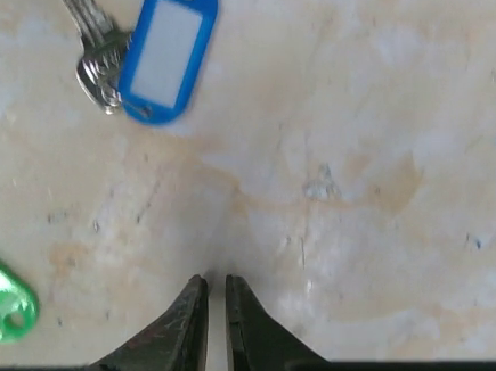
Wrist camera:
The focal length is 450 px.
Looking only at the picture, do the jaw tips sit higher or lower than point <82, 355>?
higher
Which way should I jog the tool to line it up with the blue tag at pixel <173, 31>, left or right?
left
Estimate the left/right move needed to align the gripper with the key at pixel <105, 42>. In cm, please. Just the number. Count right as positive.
-3.5
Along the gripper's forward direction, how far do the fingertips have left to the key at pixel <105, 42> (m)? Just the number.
0.051
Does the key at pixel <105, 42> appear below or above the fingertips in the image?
above
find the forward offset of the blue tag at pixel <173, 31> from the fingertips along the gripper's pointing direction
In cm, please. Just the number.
5.4
